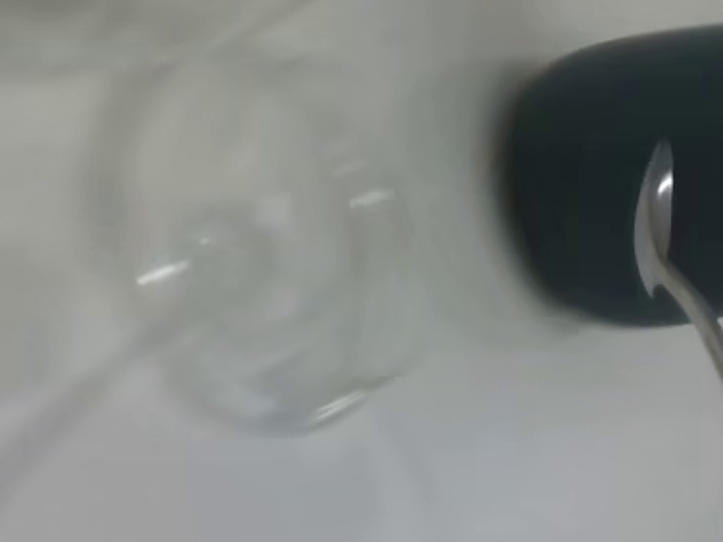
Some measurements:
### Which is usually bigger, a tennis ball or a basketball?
A basketball is bigger than a tennis ball.

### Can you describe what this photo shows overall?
A clear, glass-like object sits on a pale surface, blurred and catching a few bright highlights. To the right is a dark, rounded object that runs out of the frame, with a shiny metal spoon in front of it.

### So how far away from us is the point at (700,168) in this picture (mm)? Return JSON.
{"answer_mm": 327}

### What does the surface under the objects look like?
A plain, whitish surface

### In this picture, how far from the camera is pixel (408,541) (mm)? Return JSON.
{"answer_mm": 313}

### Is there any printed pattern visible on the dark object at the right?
No, it looks plain

